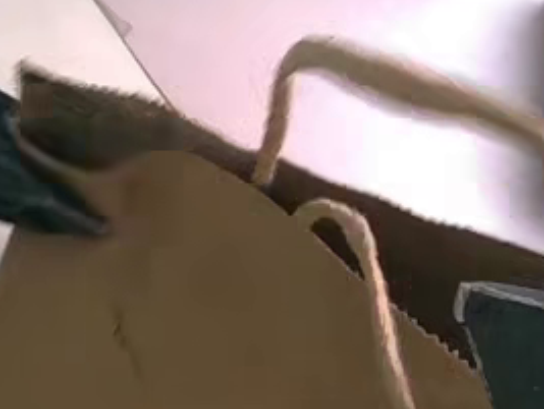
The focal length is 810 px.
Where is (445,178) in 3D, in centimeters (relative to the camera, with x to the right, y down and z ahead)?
(8.4, -1.3, 41.8)

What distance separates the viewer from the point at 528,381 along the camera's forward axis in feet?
0.313

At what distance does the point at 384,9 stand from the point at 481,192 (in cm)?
14.9

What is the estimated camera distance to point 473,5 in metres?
0.554

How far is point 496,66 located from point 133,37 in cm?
23.0

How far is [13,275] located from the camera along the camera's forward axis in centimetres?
21.2

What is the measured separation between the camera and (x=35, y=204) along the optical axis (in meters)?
0.189

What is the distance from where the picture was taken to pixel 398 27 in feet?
1.648

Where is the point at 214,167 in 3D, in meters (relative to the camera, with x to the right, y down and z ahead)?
(-0.012, -0.008, 0.171)

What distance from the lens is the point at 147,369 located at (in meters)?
0.213

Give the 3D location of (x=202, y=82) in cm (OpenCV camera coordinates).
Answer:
(-3.5, -6.0, 39.7)

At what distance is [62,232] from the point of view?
0.197 metres

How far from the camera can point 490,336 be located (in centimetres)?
10.5

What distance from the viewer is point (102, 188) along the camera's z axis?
0.619 ft
